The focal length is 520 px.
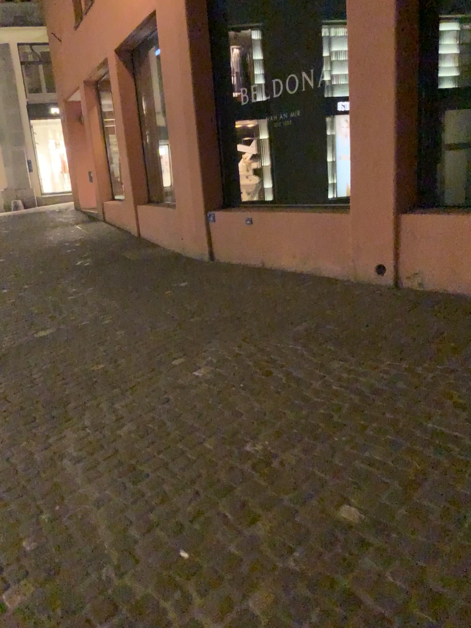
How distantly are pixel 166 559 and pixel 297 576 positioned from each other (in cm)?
46

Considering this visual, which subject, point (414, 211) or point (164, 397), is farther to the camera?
point (414, 211)

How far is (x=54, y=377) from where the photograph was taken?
11.8 feet

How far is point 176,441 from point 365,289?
2.63m

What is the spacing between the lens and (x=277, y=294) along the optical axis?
4.79m

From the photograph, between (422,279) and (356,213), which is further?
(356,213)

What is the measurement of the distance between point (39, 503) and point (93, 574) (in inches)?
22.3

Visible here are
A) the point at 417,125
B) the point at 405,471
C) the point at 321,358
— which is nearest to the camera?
the point at 405,471

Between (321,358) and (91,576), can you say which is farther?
(321,358)

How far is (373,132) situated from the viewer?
458cm

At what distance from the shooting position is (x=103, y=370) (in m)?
3.62

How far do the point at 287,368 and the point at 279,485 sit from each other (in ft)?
3.78

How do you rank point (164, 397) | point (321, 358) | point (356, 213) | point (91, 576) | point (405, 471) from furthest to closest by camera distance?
point (356, 213) > point (321, 358) > point (164, 397) > point (405, 471) > point (91, 576)

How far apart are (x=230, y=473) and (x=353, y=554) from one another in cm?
68

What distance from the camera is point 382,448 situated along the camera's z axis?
227 cm

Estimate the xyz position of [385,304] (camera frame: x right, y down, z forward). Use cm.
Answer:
(119, -2, 414)

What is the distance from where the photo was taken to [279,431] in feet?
8.25

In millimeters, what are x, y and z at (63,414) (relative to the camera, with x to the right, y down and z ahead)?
(-990, 623, 3037)

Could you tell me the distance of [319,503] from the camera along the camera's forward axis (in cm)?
199

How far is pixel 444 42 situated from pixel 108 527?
4263 millimetres

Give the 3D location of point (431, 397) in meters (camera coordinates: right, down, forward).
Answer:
(0.99, 0.45, 2.63)

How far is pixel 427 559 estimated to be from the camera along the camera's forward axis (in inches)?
65.1

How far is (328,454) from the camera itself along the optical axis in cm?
229
